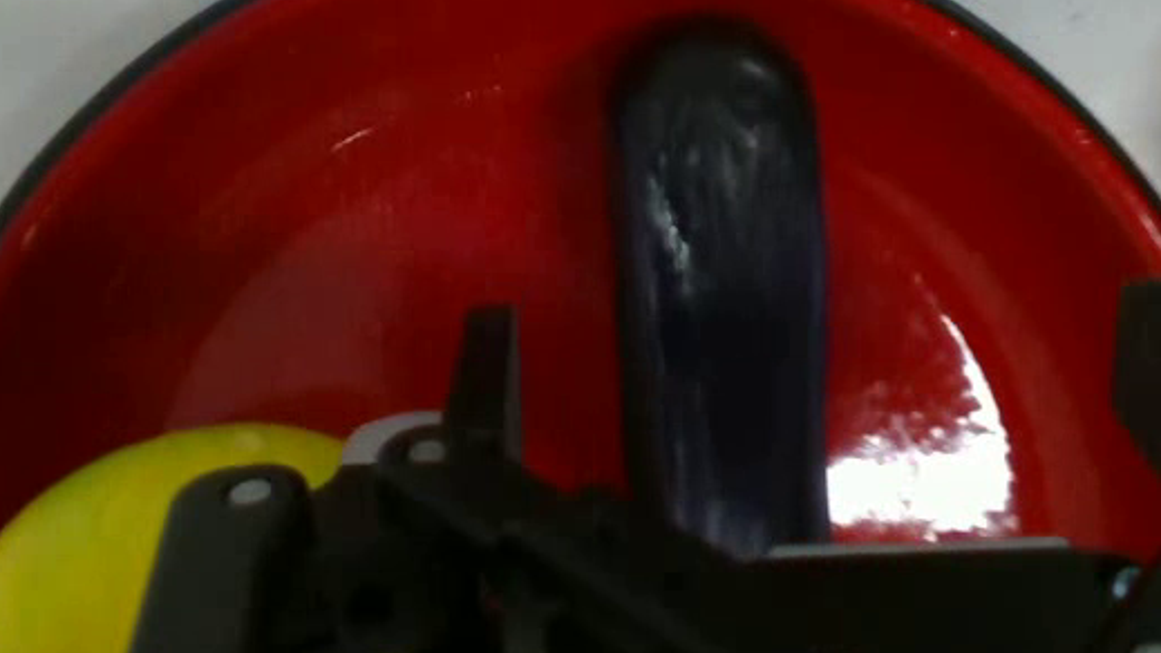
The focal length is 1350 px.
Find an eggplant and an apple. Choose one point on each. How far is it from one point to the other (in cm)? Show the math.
Eggplant: at (716, 269), depth ≈ 23.0 cm
Apple: at (68, 593), depth ≈ 18.6 cm
Offset across the image ≈ 10.1 cm
Depth offset = 23.0 − 18.6 = 4.4 cm
Straight-line distance = √(offset across the image² + depth offset²) = √(10.1² + 4.4²) = 11.0 cm
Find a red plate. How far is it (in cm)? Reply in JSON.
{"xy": [370, 204], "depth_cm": 25.9}
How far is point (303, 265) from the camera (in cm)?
25.7
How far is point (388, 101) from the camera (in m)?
0.258
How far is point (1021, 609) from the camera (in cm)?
10.7
